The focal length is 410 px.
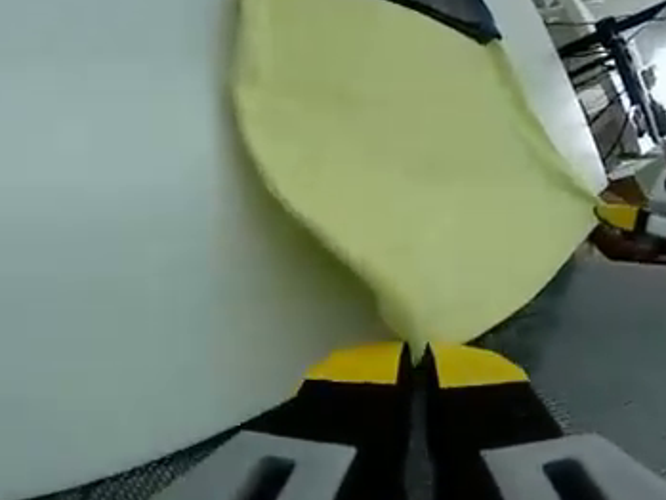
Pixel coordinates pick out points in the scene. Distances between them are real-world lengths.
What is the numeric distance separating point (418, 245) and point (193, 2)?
6.35 inches

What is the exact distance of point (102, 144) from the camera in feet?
0.406

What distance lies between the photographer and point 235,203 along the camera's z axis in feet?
0.514

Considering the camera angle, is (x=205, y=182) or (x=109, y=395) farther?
(x=205, y=182)

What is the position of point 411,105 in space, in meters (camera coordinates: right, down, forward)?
(0.047, -0.089, 0.234)

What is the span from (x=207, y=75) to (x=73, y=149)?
0.225 ft

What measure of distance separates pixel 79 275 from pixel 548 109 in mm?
558

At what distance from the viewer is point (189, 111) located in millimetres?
149

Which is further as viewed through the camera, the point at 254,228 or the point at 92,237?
the point at 254,228

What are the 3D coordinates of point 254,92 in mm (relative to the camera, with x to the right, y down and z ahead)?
(-37, -68, 167)

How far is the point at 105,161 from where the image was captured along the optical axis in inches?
4.89

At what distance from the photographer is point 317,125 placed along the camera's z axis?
185 mm

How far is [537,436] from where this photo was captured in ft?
0.218

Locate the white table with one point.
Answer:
[12, 144]

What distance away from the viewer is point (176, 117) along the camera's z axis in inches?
5.70

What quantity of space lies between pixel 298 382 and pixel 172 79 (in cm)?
13.1

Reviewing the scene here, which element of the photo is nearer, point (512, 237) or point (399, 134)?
point (399, 134)

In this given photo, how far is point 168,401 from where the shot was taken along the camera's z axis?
123mm
